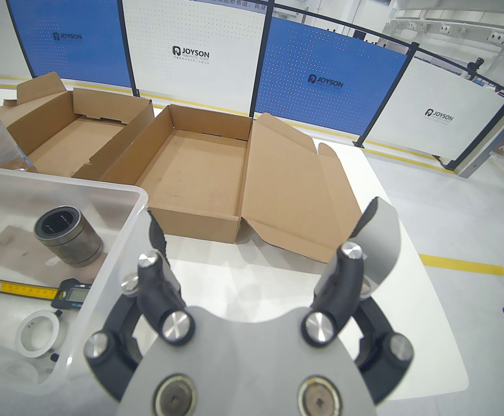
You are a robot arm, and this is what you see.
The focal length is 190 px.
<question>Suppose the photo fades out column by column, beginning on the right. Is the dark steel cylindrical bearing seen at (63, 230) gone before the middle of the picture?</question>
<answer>no</answer>
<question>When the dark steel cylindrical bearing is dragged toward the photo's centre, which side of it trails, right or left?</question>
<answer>left</answer>
